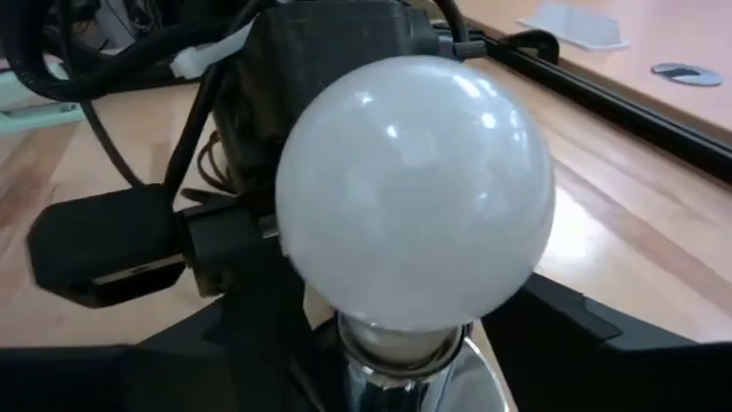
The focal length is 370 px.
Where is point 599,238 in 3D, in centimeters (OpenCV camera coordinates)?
(16.1, 2.4, 24.9)

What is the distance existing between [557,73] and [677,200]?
0.215 meters

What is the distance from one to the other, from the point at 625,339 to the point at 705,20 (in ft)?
3.001

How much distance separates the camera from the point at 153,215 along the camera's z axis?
0.118 meters

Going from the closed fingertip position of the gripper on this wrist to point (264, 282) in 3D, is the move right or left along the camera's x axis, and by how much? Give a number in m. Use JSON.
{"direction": "left", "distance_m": 0.032}

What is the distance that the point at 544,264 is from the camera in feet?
0.758

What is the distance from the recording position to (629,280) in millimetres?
222

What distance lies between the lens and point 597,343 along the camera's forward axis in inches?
2.34

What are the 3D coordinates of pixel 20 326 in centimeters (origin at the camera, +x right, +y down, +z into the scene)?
(-18.2, 6.6, 19.6)

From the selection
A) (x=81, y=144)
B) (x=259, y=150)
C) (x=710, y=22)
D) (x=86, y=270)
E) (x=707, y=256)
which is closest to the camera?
(x=86, y=270)

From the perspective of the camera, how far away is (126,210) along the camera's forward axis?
0.378 feet

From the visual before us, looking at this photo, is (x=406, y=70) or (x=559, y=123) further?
(x=559, y=123)

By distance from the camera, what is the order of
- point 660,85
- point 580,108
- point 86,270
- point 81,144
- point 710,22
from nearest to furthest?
point 86,270 < point 81,144 < point 580,108 < point 660,85 < point 710,22

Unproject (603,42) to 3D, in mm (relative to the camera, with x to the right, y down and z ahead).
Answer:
(352, -232, 534)

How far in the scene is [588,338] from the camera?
0.062m

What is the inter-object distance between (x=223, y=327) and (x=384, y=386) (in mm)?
45

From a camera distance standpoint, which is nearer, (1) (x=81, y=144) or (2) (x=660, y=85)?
(1) (x=81, y=144)

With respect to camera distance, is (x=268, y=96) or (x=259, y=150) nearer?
(x=268, y=96)

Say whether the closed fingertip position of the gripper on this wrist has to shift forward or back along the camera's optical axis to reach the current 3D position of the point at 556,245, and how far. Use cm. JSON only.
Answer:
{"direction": "forward", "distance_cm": 13.5}

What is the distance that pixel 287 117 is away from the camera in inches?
4.14

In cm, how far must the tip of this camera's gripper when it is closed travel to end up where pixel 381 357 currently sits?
2.9

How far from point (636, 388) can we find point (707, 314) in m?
0.218

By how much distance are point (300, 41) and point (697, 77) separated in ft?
1.844

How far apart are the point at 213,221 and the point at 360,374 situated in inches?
2.78

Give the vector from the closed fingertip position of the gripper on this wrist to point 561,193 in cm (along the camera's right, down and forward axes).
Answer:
(14.4, -2.5, 17.7)

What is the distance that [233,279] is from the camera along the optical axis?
0.126 meters

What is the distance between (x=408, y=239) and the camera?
6.0cm
